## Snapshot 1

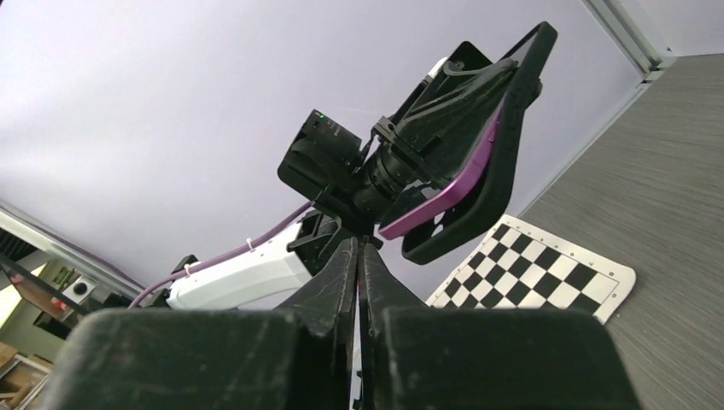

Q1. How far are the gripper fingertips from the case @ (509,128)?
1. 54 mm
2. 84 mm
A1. 2. 84 mm

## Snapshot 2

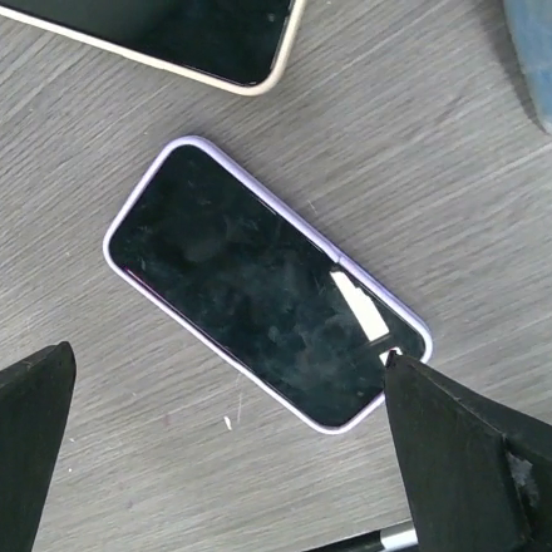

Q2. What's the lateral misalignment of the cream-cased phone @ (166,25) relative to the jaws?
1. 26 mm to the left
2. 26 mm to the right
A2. 1. 26 mm to the left

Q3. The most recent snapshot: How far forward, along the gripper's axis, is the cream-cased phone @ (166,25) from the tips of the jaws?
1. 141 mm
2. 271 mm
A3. 1. 141 mm

